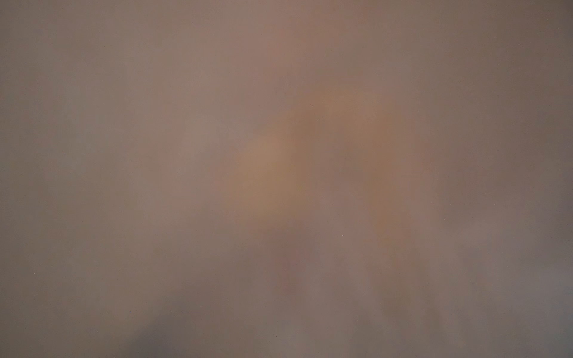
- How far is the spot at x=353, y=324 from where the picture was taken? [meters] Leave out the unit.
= 0.041
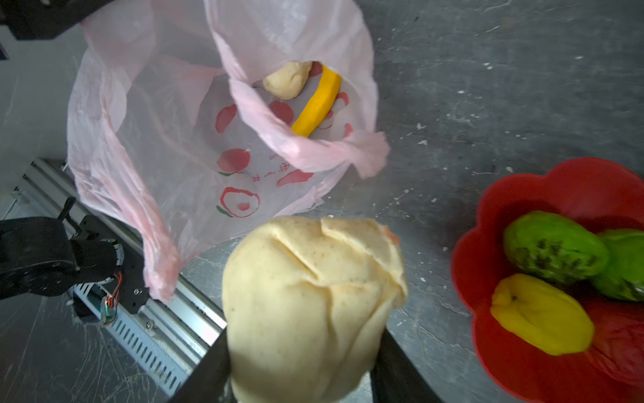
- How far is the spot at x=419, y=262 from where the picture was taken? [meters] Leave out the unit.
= 0.302
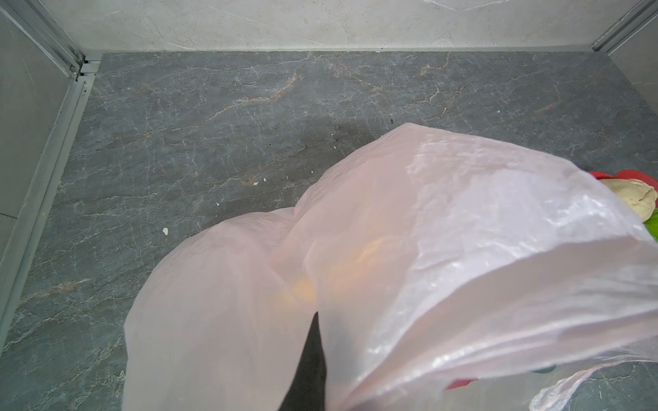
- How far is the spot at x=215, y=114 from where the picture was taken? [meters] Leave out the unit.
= 0.389
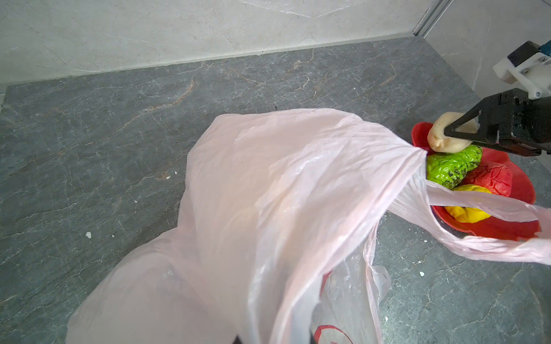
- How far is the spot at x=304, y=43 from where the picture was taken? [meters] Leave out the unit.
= 0.560
